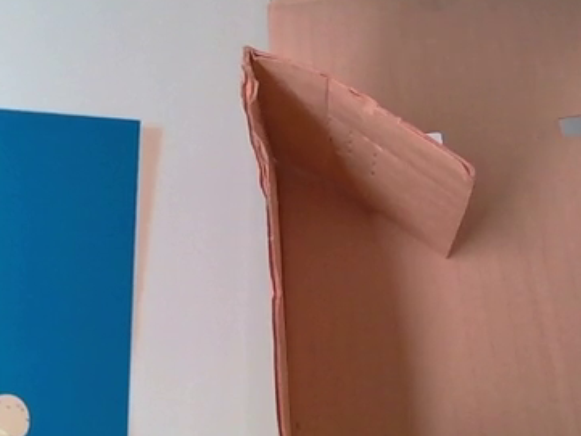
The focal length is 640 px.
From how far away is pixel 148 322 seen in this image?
480 mm

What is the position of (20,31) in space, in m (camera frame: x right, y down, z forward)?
(-0.205, -0.141, 0.484)

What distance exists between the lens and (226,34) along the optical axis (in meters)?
0.517

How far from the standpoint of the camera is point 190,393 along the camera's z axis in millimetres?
480

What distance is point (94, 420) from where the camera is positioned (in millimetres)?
464

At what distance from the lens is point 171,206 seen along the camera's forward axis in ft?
1.618

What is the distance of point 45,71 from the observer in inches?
19.08

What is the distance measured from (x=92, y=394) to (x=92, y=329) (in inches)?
1.95

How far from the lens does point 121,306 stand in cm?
47.7

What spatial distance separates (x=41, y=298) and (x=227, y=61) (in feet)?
0.768

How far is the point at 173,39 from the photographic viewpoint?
508mm

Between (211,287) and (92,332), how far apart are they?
0.314 ft

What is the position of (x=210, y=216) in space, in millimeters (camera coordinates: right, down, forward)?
(-63, -1, 499)

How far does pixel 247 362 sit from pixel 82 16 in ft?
0.974

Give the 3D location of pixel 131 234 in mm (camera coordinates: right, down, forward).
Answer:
(-122, 13, 485)

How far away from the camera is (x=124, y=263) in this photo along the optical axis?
48.2 centimetres

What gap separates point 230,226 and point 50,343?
0.162 metres

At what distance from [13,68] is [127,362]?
9.39 inches
